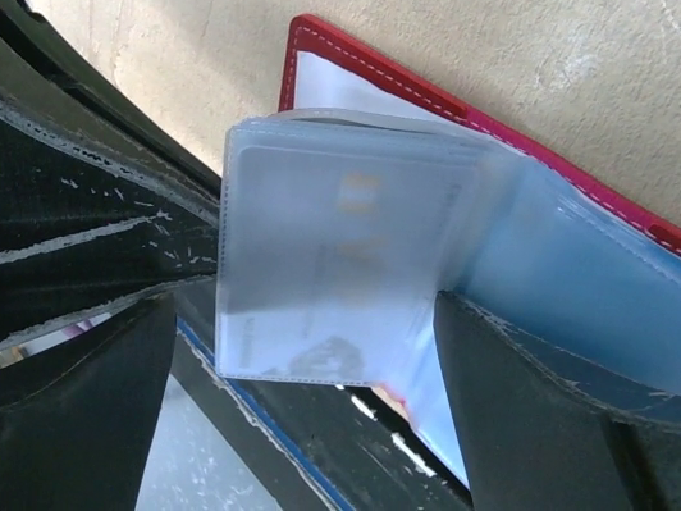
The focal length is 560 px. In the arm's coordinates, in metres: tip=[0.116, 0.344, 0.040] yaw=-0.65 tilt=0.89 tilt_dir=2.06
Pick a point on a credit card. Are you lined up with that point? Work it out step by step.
Credit card: pixel (333, 242)
Going straight down, the gripper lands at: (301, 309)
Gap right in the picture: about 0.010 m
Gap up in the picture: about 0.024 m
Picture right, in the arm's axes = (cos(yaw), sin(yaw)) = (cos(-0.65), sin(-0.65)) = (0.796, -0.605)
Picture up, in the arm's axes = (-sin(yaw), cos(yaw)) = (0.605, 0.796)
Move = gap right * picture right + gap up * picture up = 0.010 * (0.796, -0.605) + 0.024 * (0.605, 0.796) = (0.022, 0.013) m
Target = tip + move = (0.116, 0.344) + (0.022, 0.013) = (0.138, 0.357) m
Distance to move = sqrt(0.022^2 + 0.013^2) = 0.026 m
Lined up (within 0.02 m)? 0.026 >= 0.02, so no
